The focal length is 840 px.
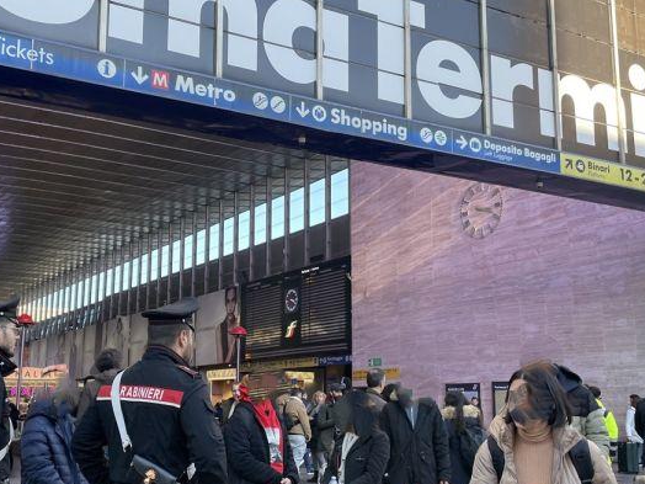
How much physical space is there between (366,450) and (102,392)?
8.94 ft

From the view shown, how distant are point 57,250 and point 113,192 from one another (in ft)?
40.5

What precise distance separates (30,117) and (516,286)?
13.9 meters

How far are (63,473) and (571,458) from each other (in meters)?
3.77

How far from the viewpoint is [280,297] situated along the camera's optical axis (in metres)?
28.9

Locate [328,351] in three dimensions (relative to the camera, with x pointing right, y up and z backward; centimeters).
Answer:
(16, -339, -2613)

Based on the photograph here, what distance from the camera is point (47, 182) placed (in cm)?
2976

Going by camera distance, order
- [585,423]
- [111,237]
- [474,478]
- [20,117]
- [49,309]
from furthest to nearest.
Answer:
1. [49,309]
2. [111,237]
3. [20,117]
4. [585,423]
5. [474,478]

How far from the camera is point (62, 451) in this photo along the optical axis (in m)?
5.67

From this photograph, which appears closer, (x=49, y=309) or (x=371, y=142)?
(x=371, y=142)

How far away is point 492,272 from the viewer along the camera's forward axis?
2111 cm

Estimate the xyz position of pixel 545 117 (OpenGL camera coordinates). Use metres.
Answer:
(3.90, 2.17, -15.16)

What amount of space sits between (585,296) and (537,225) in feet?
6.76

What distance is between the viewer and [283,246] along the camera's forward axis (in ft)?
97.3

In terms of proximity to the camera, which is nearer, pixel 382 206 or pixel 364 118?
pixel 364 118

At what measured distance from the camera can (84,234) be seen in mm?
38967

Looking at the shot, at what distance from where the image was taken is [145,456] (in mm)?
3829

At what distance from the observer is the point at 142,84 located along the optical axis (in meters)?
11.0

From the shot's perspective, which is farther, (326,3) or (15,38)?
(326,3)

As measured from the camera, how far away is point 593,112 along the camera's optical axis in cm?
1587

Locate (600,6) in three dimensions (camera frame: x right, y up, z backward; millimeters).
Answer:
(5295, 4499, -16701)

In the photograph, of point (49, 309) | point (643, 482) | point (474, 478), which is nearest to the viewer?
point (474, 478)

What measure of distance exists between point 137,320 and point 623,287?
24.5 m
